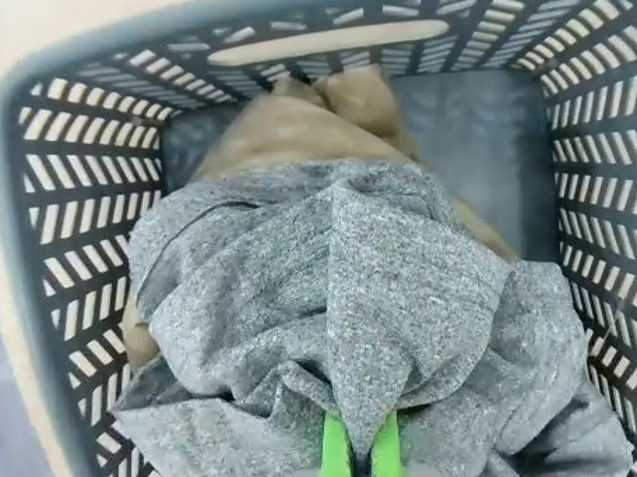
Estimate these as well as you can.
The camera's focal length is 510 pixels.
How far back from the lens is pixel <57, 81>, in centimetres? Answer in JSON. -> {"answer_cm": 15.3}
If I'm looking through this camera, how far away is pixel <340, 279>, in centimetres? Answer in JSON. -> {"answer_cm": 12.2}
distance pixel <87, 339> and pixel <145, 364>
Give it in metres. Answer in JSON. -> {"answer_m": 0.026}
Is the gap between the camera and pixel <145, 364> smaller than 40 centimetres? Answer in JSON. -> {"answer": true}
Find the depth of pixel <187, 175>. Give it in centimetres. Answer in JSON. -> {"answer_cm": 26.1}
